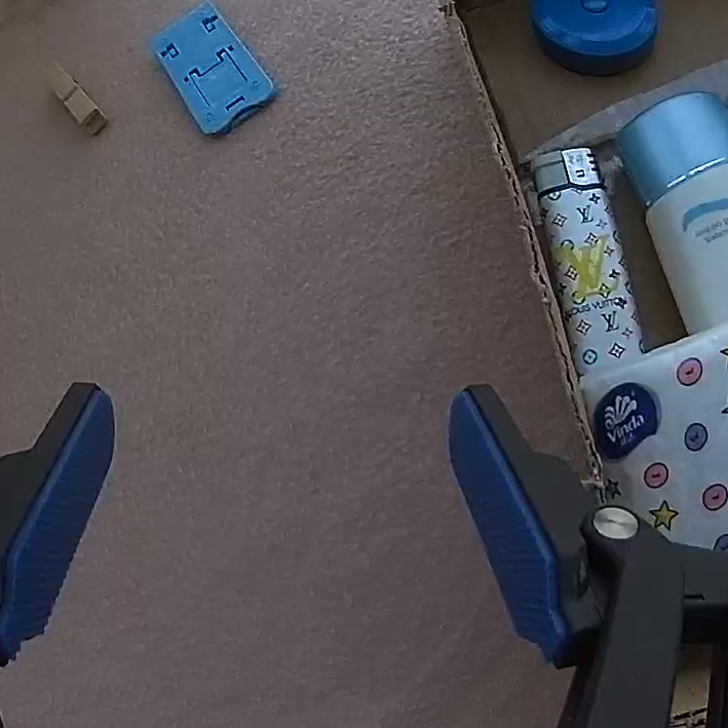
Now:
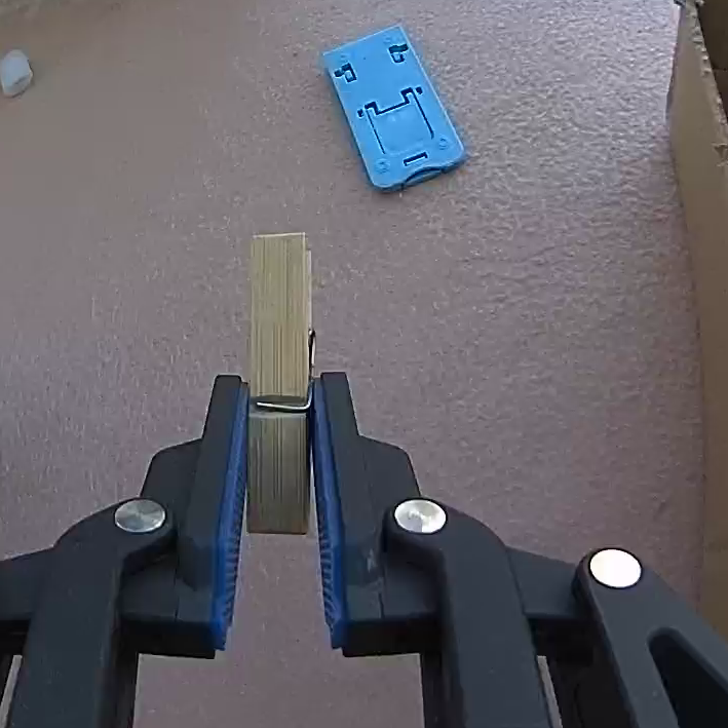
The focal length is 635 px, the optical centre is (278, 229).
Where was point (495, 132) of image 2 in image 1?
[299, 65]
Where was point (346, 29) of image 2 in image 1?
[167, 16]
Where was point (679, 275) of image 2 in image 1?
[475, 135]
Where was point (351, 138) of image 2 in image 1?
[182, 102]
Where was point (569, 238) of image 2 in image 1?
[372, 131]
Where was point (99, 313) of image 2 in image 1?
[9, 302]
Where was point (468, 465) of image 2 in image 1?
[324, 334]
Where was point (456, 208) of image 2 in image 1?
[275, 133]
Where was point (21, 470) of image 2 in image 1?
out of view
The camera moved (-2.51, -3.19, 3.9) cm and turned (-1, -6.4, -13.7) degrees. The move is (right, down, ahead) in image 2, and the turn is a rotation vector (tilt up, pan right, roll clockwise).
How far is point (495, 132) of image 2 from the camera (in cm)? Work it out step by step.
Same point in image 1: (299, 65)
Lens distortion: too large to triangulate
Depth ~ 22.3 cm
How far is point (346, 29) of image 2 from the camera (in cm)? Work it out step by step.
Same point in image 1: (167, 16)
Lens distortion: too large to triangulate
Depth ~ 27.9 cm
